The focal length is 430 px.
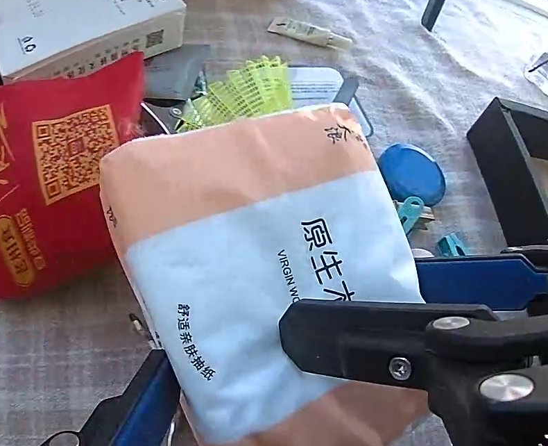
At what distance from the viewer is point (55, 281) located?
17.1 centimetres

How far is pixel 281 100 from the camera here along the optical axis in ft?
0.60

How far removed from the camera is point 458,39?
1.333ft

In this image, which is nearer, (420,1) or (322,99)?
(322,99)

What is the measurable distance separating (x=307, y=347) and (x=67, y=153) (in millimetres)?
122

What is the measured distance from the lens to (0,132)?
15.2cm

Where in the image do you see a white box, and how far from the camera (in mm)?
(78, 5), 221 mm

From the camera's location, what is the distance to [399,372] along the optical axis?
0.256 feet

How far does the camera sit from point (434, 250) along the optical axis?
25.6 centimetres

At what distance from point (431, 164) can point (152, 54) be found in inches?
7.88

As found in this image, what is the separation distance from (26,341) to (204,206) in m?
0.14

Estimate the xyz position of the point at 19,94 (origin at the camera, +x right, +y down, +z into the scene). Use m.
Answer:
(-0.111, -0.056, 0.156)

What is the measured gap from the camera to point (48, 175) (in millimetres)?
153

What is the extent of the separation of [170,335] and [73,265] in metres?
0.09

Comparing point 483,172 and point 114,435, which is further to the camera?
point 483,172

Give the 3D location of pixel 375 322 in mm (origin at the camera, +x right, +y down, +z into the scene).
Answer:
(22, 21, 88)

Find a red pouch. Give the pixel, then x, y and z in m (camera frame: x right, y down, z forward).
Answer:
(38, 171), at (-0.095, -0.021, 0.153)

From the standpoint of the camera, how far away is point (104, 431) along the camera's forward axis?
0.08 meters

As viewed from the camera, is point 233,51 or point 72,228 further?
point 233,51
